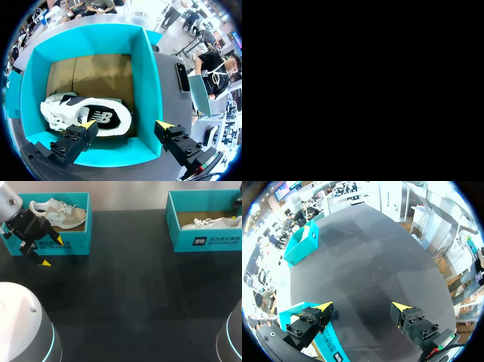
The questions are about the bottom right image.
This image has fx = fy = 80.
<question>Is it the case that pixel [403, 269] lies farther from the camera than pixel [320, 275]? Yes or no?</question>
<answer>No</answer>
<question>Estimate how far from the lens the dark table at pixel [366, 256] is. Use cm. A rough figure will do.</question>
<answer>41 cm</answer>
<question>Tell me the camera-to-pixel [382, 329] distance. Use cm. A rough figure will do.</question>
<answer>26 cm</answer>
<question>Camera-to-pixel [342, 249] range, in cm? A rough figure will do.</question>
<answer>46 cm</answer>
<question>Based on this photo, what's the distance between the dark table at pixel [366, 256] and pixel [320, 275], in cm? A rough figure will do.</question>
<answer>28 cm</answer>
